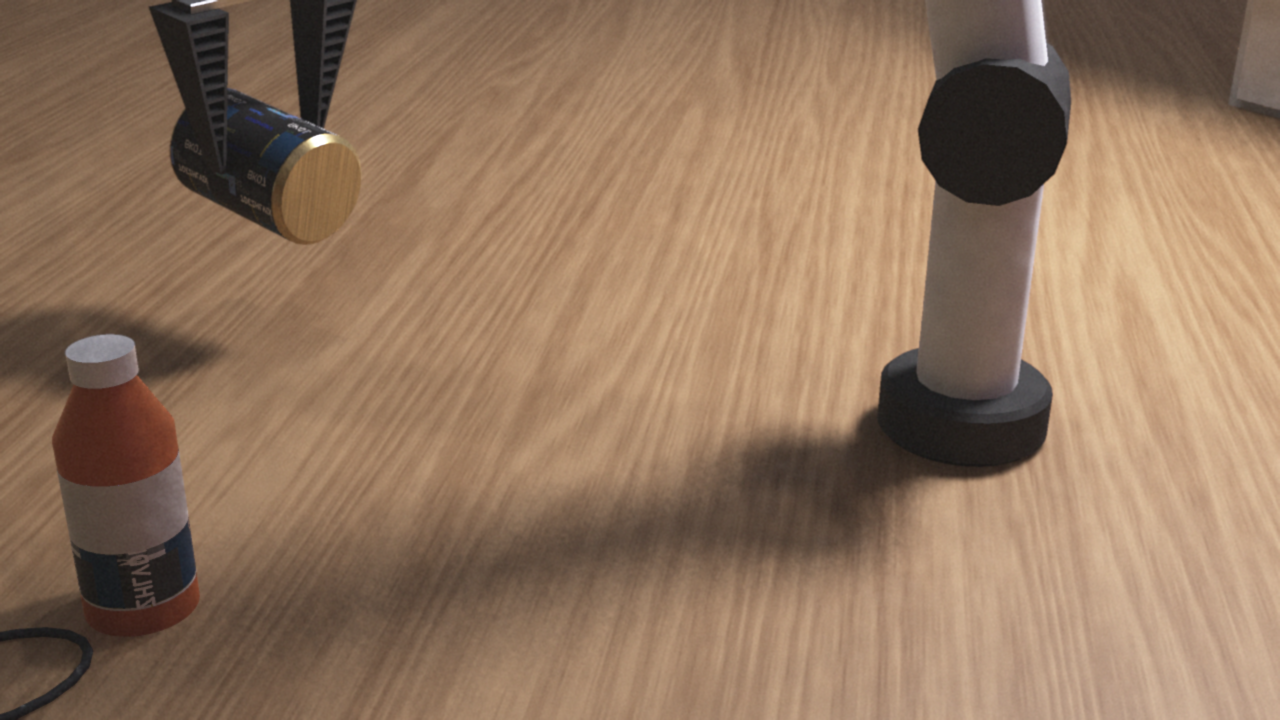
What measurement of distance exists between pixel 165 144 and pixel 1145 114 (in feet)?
3.210

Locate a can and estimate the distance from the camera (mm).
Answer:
(273, 170), 917 mm

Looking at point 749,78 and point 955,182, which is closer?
point 955,182

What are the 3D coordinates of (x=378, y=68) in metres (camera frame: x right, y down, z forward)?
(-0.294, -0.327, 1.666)

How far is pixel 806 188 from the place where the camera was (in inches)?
51.57

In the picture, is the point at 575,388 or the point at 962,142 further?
the point at 575,388

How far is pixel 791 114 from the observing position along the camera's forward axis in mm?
1516

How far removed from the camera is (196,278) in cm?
111.5

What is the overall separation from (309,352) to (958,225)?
441 mm

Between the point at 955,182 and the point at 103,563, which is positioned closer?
the point at 103,563

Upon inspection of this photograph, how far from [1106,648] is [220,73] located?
59.9 centimetres

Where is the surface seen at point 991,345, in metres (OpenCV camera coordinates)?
(0.202, -0.008, 0.854)

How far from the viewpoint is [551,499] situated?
0.831m

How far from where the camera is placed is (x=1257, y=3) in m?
1.493

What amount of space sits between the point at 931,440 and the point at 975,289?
0.304ft

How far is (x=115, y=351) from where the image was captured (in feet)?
2.213

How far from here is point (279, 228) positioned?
0.932 meters

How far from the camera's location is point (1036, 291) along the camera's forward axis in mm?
1105
